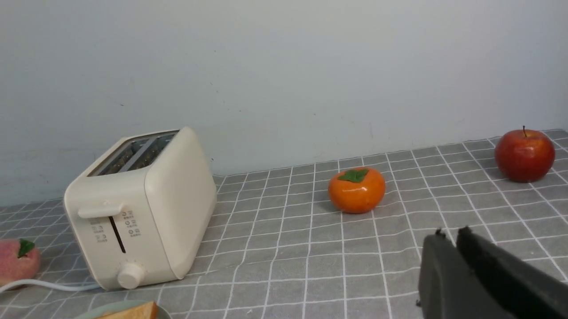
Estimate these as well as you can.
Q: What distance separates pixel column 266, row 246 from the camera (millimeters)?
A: 606 millimeters.
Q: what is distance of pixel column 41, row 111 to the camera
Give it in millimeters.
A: It's roughly 867 millimeters from the lens.
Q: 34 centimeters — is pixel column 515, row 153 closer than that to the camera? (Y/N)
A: N
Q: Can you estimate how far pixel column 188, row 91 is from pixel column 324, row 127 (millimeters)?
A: 286 millimeters
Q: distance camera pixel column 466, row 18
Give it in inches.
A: 28.6 inches or so.
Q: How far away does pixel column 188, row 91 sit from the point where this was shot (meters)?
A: Roughly 0.822 meters from the viewpoint.
